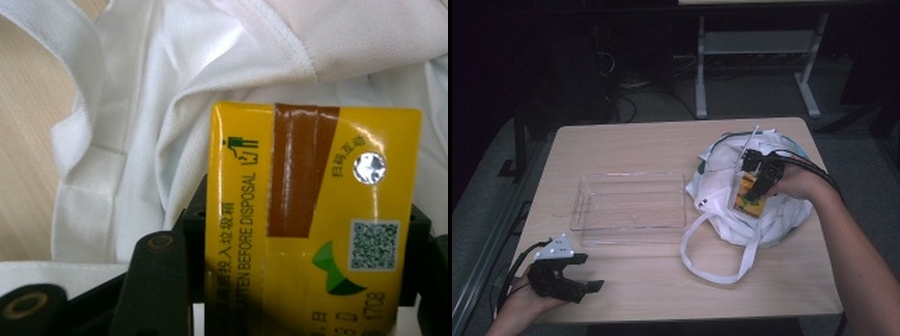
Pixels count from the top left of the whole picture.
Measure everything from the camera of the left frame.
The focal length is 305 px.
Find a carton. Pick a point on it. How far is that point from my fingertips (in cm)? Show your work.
Where the fingertips would meet: pixel (285, 191), depth ≈ 11.2 cm
Carton: pixel (308, 216), depth ≈ 6.9 cm
Forward = object depth − fingertip depth = 6.9 − 11.2 = -4.3 cm
Right of the fingertips ≈ 0.2 cm
Down from the fingertips ≈ 0.3 cm
Distance = √(forward² + right² + down²) = √((-4.3)² + 0.2² + 0.3²) = 4.3 cm
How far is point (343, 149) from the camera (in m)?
0.067
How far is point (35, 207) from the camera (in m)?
0.171
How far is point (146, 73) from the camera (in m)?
0.144
